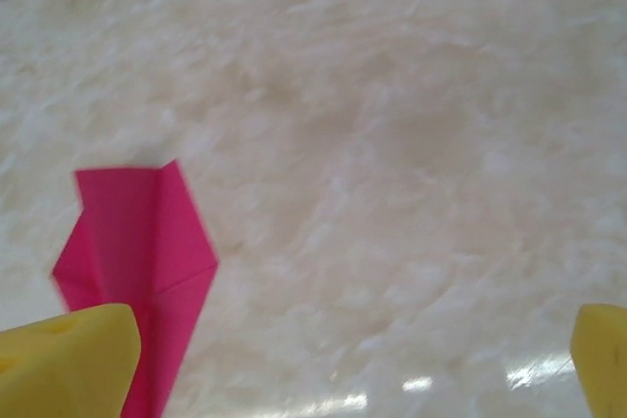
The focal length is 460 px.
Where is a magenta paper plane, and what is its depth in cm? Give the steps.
Pixel: (139, 251)
Opposite edges: (95, 170), (177, 371)
Apparent span = sqrt((177 - 95)^2 + (371 - 170)^2) = 217 px
True span ≈ 15.2 cm
Distance = focal length * true span / apparent span = 460 * 15.2 / 217 = 32.2 cm
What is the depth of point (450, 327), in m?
0.28
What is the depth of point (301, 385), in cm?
28.1
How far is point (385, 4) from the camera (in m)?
0.40
